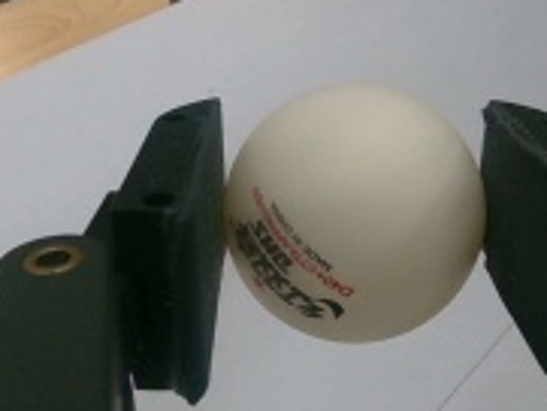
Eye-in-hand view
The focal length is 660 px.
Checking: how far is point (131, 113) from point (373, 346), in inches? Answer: 7.6 inches
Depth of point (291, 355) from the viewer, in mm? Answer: 280 millimetres
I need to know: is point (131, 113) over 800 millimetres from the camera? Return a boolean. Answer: False
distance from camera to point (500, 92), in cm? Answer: 41.4 centimetres
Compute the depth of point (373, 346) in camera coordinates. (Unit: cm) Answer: 28.5 centimetres
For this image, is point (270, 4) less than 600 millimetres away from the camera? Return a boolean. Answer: True
